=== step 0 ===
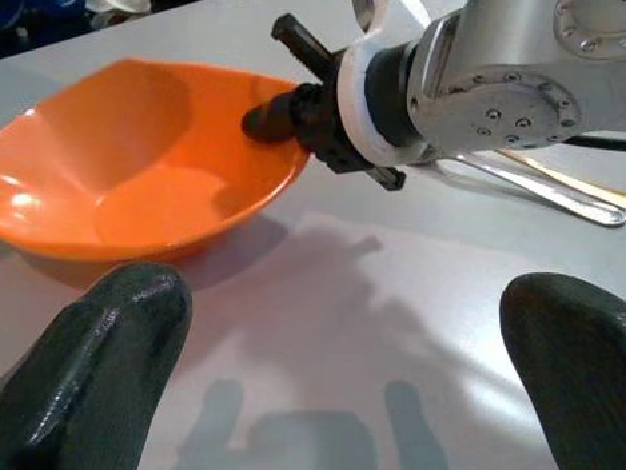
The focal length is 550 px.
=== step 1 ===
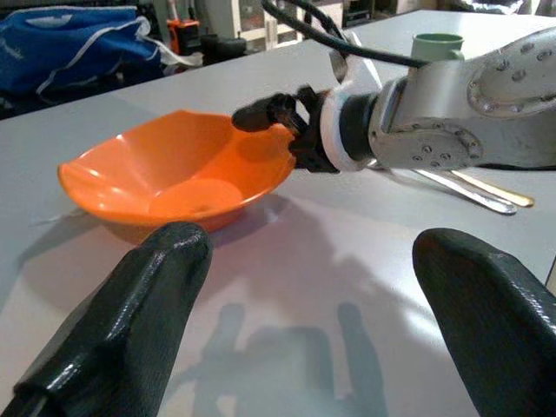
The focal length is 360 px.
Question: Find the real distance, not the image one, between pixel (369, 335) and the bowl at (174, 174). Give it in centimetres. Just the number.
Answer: 24.0

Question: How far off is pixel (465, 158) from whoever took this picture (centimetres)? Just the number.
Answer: 19.6

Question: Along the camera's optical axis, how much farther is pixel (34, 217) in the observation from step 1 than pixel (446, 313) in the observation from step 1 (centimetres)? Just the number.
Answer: 23.5

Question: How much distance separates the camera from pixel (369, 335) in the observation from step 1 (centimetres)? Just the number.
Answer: 21.3

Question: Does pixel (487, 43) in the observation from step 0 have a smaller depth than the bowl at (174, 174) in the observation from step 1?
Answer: Yes.

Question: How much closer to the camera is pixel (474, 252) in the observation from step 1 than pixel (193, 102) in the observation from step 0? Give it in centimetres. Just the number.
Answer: 27.8

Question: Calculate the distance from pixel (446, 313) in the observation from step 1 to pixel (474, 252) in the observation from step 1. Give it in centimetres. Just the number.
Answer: 1.8

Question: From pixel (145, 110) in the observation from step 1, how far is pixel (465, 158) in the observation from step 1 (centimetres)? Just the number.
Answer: 48.2

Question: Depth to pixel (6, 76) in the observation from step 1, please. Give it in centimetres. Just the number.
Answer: 62.8

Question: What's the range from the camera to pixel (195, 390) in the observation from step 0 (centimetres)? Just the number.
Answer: 22.4

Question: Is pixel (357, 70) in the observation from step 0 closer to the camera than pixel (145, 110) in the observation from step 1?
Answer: Yes.

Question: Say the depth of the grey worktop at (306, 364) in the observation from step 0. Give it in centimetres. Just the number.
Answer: 23.4

